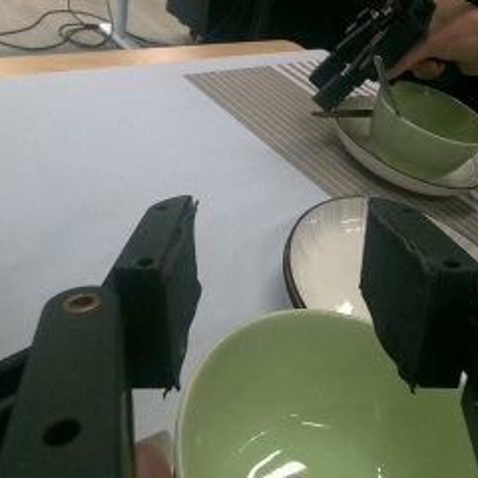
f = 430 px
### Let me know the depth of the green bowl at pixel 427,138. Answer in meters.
approx. 0.399 m

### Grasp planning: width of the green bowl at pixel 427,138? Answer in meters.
approx. 0.106 m

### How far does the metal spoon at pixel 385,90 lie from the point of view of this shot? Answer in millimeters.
approx. 425 mm

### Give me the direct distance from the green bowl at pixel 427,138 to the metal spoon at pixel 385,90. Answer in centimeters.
approx. 6.7 cm

